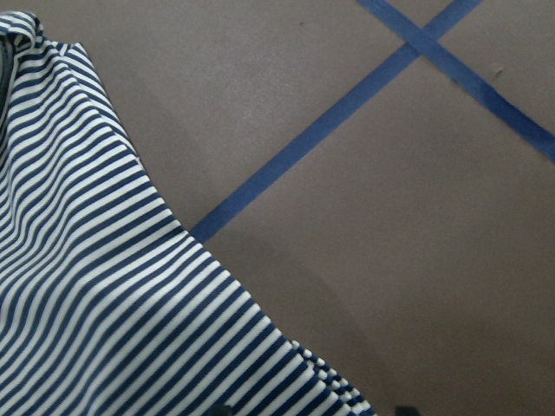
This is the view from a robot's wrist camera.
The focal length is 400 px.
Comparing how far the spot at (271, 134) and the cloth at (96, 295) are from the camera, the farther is the spot at (271, 134).
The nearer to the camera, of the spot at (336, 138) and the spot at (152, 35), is the spot at (336, 138).
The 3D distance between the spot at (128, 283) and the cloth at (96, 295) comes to 1.3 centimeters.
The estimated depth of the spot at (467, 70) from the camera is 19.3 centimeters.
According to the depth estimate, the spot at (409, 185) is 18.4 centimeters from the camera.
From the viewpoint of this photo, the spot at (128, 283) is 15.7 centimeters away.
